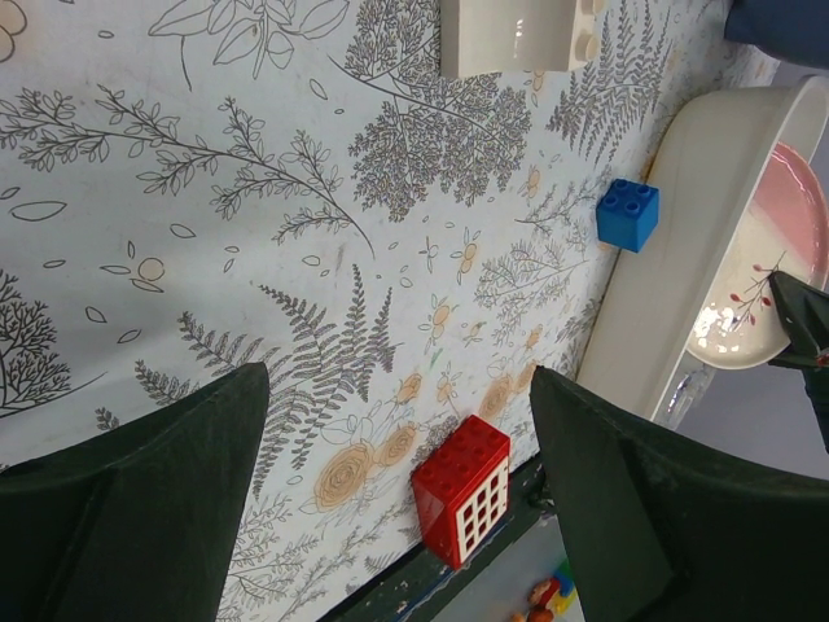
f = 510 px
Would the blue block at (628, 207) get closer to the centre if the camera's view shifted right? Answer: yes
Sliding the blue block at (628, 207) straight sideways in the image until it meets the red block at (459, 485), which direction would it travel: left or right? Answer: left
